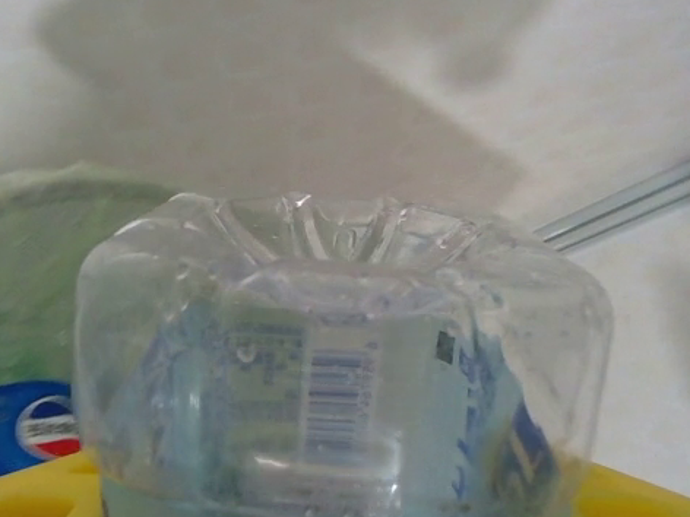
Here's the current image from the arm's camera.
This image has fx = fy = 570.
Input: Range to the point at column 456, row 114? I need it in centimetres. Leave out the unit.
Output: 49.1
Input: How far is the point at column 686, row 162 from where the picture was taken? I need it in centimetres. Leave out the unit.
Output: 62.0
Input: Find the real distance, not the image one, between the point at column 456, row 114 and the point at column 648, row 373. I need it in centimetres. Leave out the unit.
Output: 36.5
